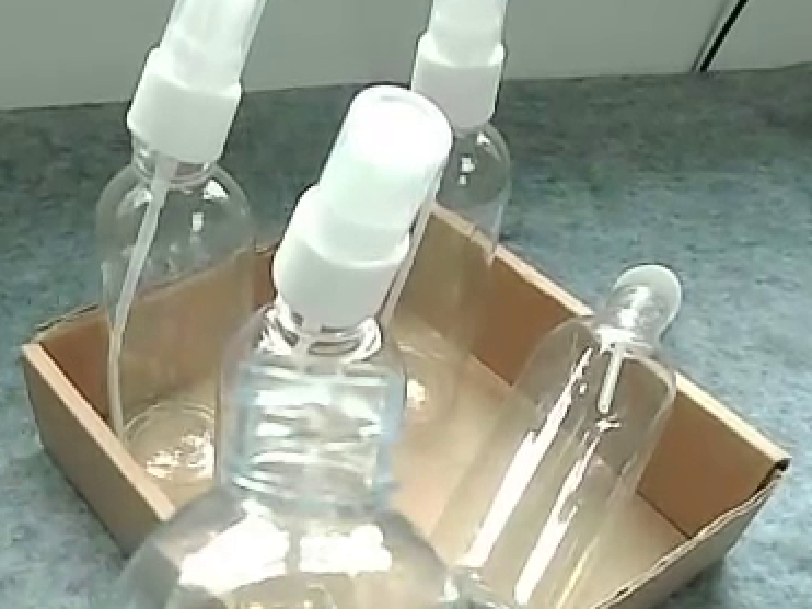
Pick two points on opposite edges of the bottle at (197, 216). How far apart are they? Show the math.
Actual size ≈ 3.8 cm
Endpoints: (97, 211), (252, 220)
Apparent size = √((252 − 97)² + (220 − 211)²) = 155 px
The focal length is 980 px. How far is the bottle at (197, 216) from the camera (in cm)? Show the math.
Distance from the camera = focal length × actual size ÷ apparent size = 980 × 3.8 ÷ 155 = 24.0 cm
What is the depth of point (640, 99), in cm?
50.4
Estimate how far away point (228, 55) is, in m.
0.214
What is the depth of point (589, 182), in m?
0.444
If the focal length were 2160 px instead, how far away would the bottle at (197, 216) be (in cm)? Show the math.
Distance from the camera = focal length × actual size ÷ apparent size = 2160 × 3.8 ÷ 155 = 53.0 cm
